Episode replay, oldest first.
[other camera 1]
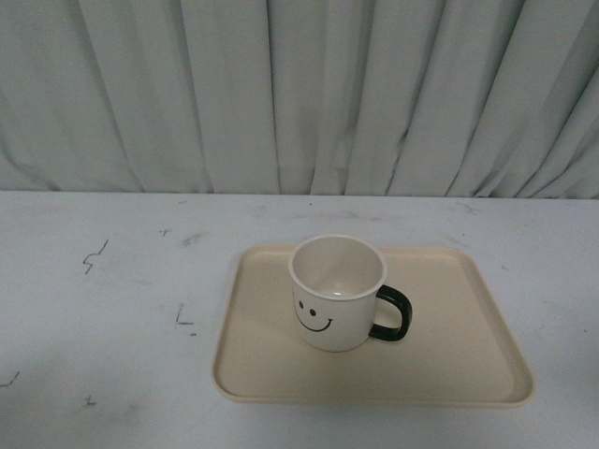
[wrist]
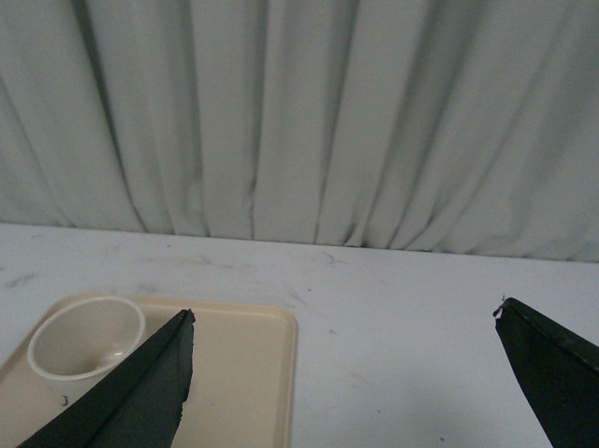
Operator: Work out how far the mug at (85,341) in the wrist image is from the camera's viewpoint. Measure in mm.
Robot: 388
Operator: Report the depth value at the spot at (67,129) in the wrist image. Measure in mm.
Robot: 474
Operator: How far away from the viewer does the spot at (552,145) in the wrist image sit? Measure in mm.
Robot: 468
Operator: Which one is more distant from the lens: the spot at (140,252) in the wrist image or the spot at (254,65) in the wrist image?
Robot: spot at (140,252) in the wrist image
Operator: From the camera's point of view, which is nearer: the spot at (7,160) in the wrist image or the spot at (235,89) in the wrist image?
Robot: spot at (235,89) in the wrist image
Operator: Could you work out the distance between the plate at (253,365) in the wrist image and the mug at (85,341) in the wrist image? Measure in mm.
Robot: 180
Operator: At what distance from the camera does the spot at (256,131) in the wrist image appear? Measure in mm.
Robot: 472
